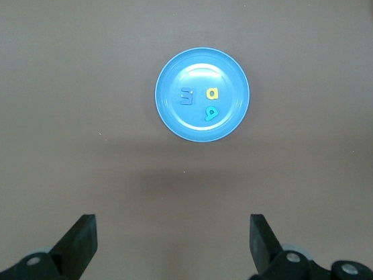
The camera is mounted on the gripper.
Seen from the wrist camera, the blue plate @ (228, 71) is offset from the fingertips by 90 millimeters right.
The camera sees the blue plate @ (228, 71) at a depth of 553 millimeters.
